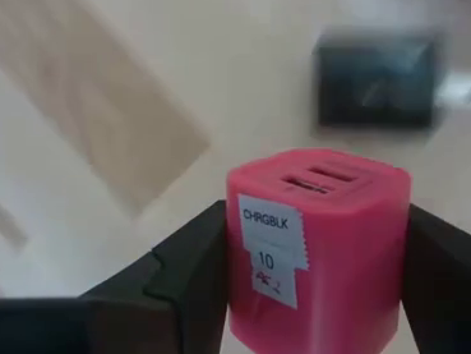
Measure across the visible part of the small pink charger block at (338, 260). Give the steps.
Physical span ≈ 3.4 cm
Endpoints: (230, 260), (402, 260)
Span in the image = 402 - 230 = 172 px
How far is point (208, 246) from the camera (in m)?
0.077
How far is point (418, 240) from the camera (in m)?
0.086
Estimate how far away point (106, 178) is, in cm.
17.4
